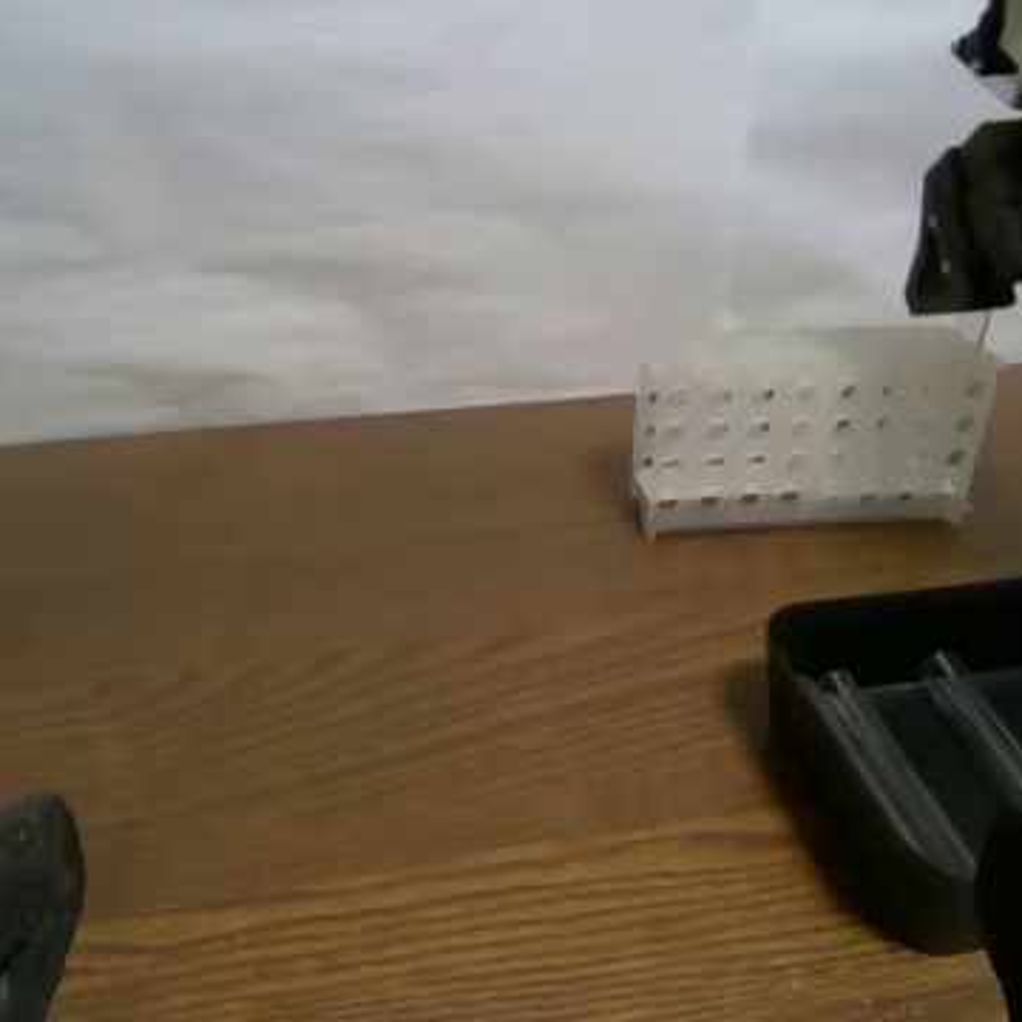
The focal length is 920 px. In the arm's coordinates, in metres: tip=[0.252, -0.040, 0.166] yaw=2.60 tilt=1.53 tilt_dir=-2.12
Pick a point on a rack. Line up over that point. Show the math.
Rack: at (813, 430)
Where the gripper would land: below the picture
Error right in the picture ≈ 0.142 m
Error up in the picture ≈ 0.382 m
Picture right, in the arm's axes = (cos(yaw), sin(yaw)) = (cos(2.60), sin(2.60)) = (-0.857, 0.516)
Picture up, in the arm's axes = (-sin(yaw), cos(yaw)) = (-0.516, -0.857)
Move = error right × picture right + error up × picture up = 0.142 × (-0.857, 0.516) + 0.382 × (-0.516, -0.857) = (-0.319, -0.254) m
New position = tip + move = (0.252, -0.040) + (-0.319, -0.254) = (-0.067, -0.294) m
Length of the move = √((-0.319)² + (-0.254)²) = 0.408 m
Already lined up (within 0.02 m)? 0.408 ≥ 0.02, so no
